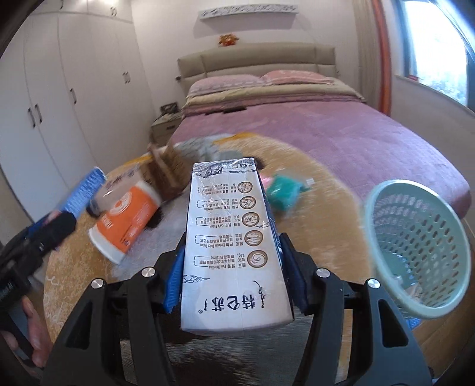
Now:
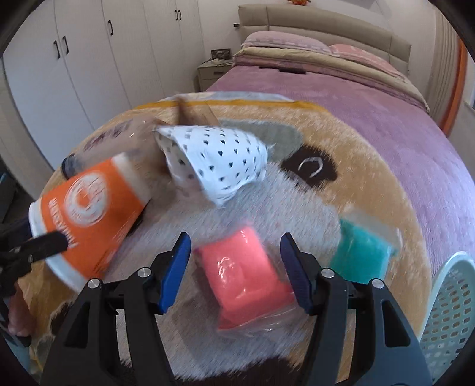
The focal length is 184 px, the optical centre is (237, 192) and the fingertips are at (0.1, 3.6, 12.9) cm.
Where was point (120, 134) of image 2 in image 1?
[135, 174]
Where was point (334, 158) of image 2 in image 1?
[262, 158]
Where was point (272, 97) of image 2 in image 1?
[219, 136]
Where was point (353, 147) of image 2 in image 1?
[274, 149]
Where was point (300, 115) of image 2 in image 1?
[239, 142]
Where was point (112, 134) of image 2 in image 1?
[127, 175]
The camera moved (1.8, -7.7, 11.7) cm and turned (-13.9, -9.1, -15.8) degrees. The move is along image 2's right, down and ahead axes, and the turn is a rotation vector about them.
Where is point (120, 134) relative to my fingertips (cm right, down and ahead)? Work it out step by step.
Same point in image 1: (135, 174)
Lens distortion: too large to triangulate
Depth ≈ 16.1 cm
Right of the camera ≈ -12.5 cm
Down from the camera ≈ -6.2 cm
Offset = (right, down, depth) − fingertips = (-12.5, -6.2, 16.1) − (0.1, 3.6, 12.9) = (-12.6, -9.8, 3.2) cm
Between the fingers? no
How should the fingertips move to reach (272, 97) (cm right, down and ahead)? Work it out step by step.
Same point in image 1: (219, 136)
Lens distortion: too large to triangulate
Depth ≈ 26.6 cm
Right of the camera ≈ 5.7 cm
Down from the camera ≈ -15.5 cm
Offset = (right, down, depth) − fingertips = (5.7, -15.5, 26.6) − (0.1, 3.6, 12.9) = (5.6, -19.1, 13.7) cm
Between the fingers? no
